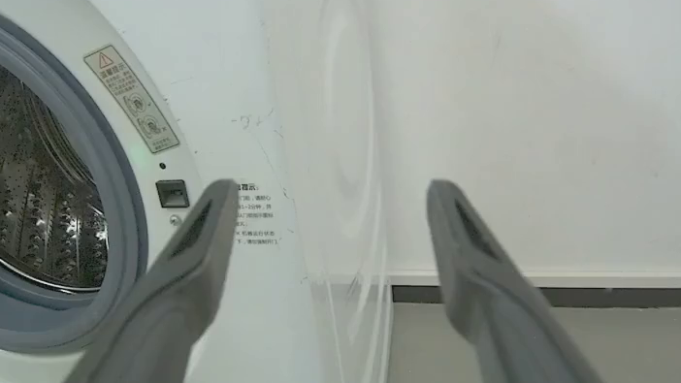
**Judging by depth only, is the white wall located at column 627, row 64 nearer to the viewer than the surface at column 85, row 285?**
no

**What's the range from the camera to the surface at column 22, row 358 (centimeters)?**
That's 47.1 cm.

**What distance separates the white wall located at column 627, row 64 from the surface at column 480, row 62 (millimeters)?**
Estimated: 213 mm.

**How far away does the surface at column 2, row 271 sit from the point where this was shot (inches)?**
Roughly 21.1 in.

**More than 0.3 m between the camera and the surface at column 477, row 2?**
yes

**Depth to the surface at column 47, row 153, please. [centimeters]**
Depth: 64.7 cm.

